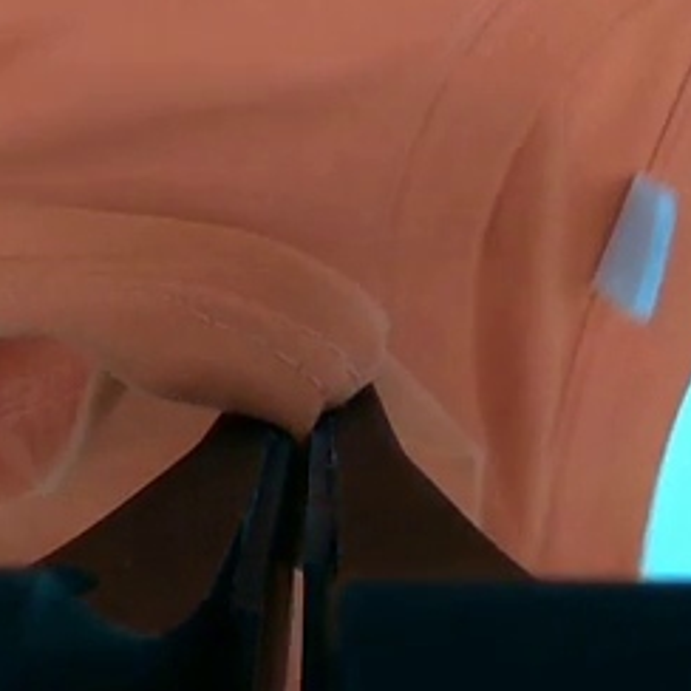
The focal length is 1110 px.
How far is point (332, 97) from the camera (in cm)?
18.8
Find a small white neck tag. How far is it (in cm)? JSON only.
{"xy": [638, 247], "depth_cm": 20.1}
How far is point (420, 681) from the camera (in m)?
0.032
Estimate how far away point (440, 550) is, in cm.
8.2
